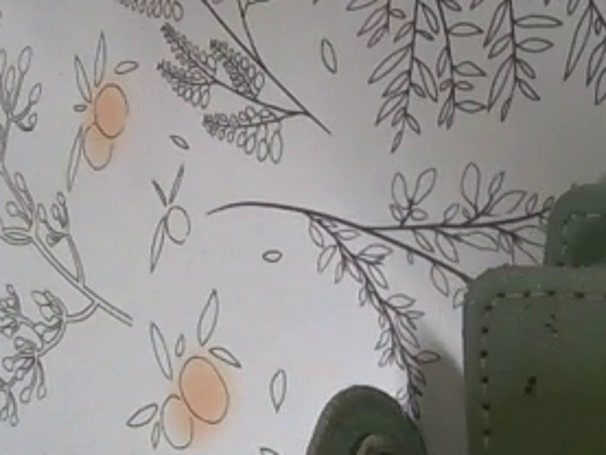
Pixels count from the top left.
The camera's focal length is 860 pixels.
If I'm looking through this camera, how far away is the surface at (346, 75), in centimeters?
13.2 centimeters
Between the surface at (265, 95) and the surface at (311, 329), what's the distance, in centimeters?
4.0 centimeters
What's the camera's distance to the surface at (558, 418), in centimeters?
8.7 centimeters
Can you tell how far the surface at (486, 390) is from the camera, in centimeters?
9.1 centimeters
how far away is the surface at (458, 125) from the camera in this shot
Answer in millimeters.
120 millimeters
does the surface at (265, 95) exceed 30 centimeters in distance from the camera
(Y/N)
N
